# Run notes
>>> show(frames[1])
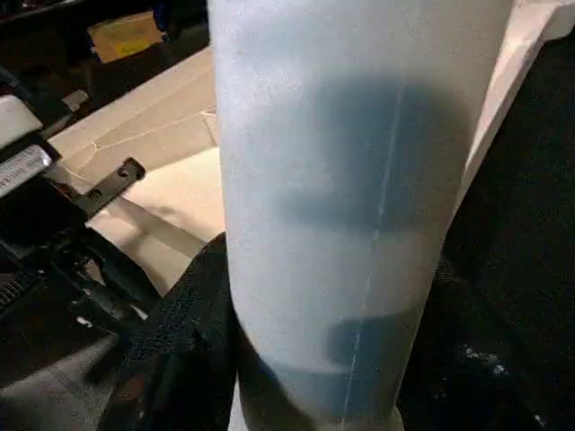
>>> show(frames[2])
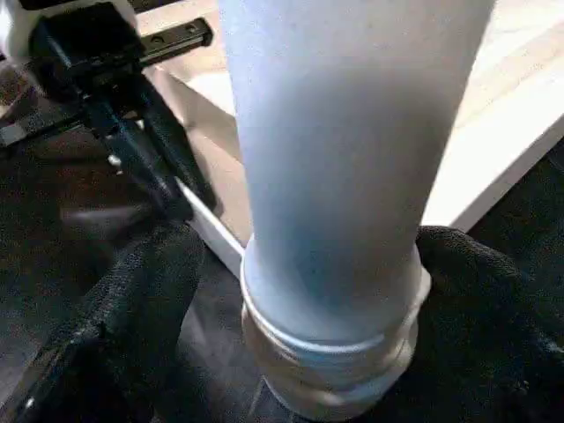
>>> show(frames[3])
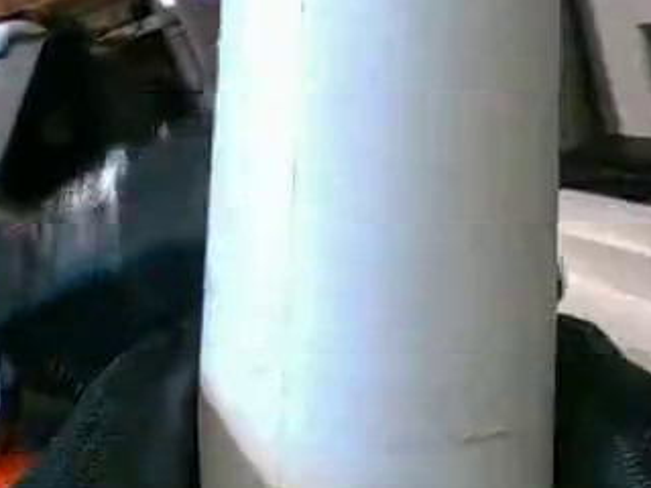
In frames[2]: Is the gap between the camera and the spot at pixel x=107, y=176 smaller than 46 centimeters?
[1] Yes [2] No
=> 1
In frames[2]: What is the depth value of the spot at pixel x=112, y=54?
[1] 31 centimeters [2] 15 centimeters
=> 2
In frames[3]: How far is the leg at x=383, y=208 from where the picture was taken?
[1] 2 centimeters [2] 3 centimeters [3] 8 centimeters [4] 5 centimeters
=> 3
